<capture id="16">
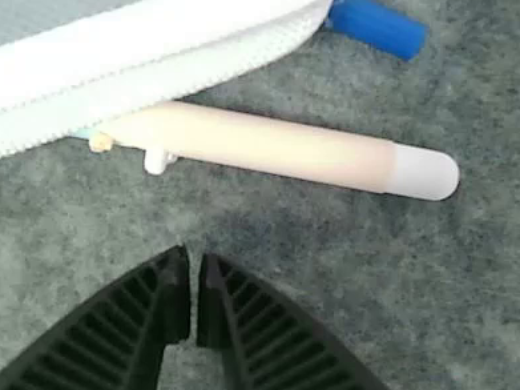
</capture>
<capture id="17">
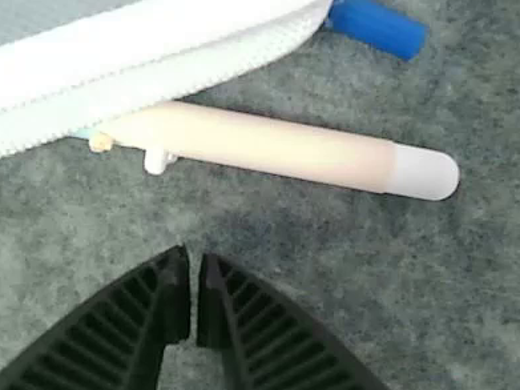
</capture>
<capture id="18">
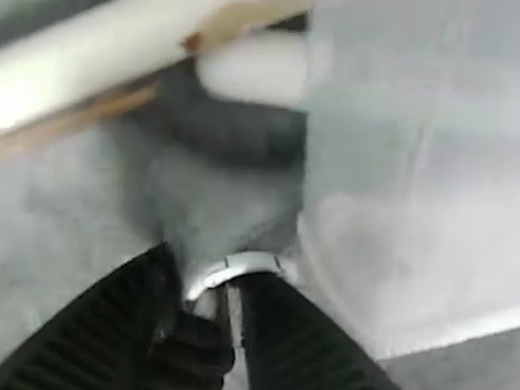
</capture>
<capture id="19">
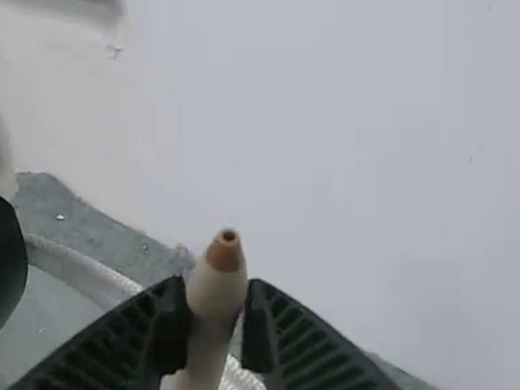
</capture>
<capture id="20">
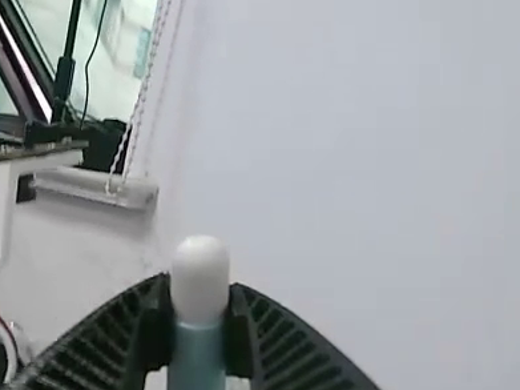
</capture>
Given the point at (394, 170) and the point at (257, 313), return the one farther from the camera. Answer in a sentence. Given the point at (394, 170) and the point at (257, 313), the farther one from the lens is the point at (394, 170).
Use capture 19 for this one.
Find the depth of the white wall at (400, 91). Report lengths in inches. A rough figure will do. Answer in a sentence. The white wall at (400, 91) has a depth from the camera of 18 in.
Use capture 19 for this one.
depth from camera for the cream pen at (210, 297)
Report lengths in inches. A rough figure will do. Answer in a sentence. The camera sees the cream pen at (210, 297) at a depth of 5 in.
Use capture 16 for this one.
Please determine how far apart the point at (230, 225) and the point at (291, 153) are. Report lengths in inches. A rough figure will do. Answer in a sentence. The straight-line distance between the point at (230, 225) and the point at (291, 153) is 1 in.
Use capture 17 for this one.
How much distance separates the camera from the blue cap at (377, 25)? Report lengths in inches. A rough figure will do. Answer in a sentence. The scene depth at the blue cap at (377, 25) is 6 in.
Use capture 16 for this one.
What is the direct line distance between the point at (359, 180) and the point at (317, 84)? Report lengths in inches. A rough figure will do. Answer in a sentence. The straight-line distance between the point at (359, 180) and the point at (317, 84) is 1 in.
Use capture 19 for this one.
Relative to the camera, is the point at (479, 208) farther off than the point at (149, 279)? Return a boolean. False
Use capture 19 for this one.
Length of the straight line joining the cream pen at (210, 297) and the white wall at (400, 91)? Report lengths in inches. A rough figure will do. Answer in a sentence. A straight line from the cream pen at (210, 297) to the white wall at (400, 91) would be 14 in long.
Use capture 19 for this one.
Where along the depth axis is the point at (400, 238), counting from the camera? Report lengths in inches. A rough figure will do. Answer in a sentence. The camera's distance to the point at (400, 238) comes out to 18 in.
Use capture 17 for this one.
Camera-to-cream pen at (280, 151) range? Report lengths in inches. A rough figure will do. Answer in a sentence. Relative to the camera, the cream pen at (280, 151) sits at a depth of 5 in.
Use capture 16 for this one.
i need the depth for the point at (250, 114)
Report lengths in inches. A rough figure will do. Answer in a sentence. From the lens, the point at (250, 114) is about 5 in away.
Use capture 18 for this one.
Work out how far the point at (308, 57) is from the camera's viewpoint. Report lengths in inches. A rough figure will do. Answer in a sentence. The point at (308, 57) lies at roughly 4 in from the camera.
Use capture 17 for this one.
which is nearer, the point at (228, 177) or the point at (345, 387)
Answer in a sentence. Depth-wise, of the point at (228, 177) and the point at (345, 387), the nearer is the point at (345, 387).
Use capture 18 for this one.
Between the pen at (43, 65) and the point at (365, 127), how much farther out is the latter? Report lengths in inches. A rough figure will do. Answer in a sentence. From the viewpoint, the point at (365, 127) is farther than the pen at (43, 65) by approximately 1 in.
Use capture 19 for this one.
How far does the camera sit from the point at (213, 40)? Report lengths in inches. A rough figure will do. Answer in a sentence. The point at (213, 40) has a depth from the camera of 21 in.
